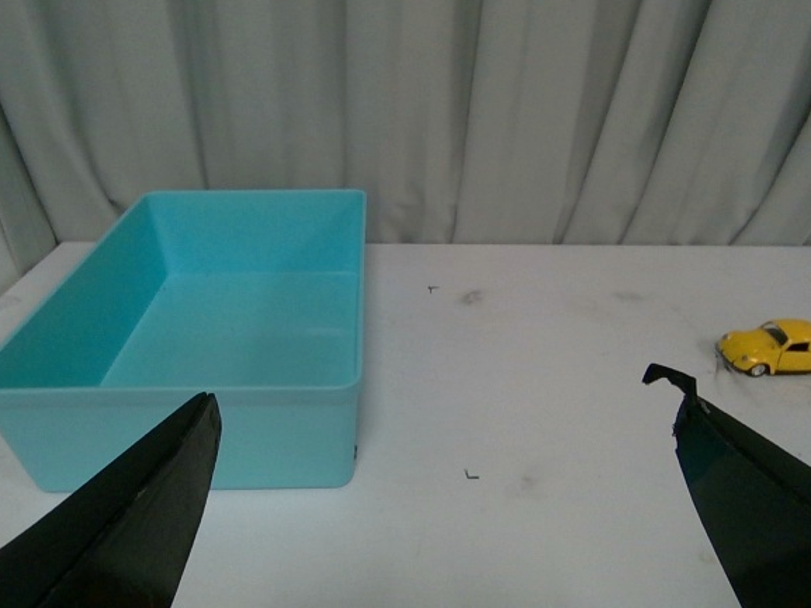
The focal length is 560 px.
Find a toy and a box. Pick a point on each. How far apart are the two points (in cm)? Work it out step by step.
Toy: pixel (790, 344), depth ≈ 47.5 cm
Box: pixel (120, 344), depth ≈ 52.0 cm
Difference across the image ≈ 59.3 cm
Depth difference = 52.0 - 47.5 = 4.5 cm
Distance = sqrt(difference across the image^2 + depth difference^2) = sqrt(59.3^2 + 4.5^2) = 59.5 cm
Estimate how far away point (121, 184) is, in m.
0.632
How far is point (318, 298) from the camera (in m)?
0.590
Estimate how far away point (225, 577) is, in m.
0.334
